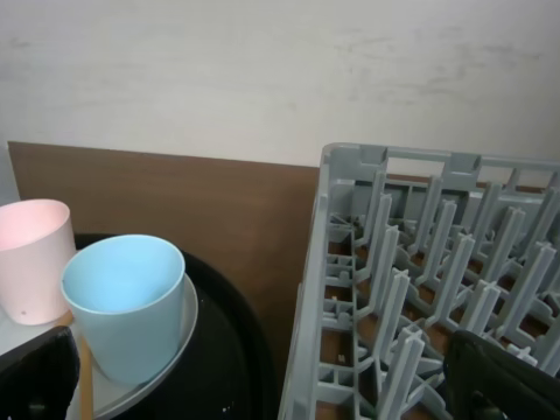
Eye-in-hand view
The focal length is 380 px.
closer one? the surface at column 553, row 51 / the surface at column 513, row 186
the surface at column 513, row 186
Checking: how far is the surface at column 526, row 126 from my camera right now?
0.562 metres
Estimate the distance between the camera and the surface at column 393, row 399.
0.217 metres
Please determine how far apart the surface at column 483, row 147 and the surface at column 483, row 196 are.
0.202 metres
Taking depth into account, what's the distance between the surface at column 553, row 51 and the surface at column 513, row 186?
0.228 metres
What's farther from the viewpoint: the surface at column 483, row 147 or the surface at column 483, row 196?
the surface at column 483, row 147
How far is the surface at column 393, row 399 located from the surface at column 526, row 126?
0.504 metres
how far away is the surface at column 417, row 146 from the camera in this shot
0.595 metres
